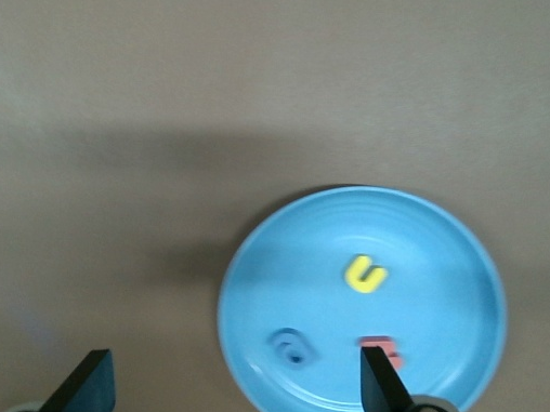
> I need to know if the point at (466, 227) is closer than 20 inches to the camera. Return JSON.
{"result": true}
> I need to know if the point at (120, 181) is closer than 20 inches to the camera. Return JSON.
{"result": true}
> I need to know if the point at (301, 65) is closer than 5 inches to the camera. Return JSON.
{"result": false}
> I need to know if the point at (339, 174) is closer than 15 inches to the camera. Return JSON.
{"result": true}
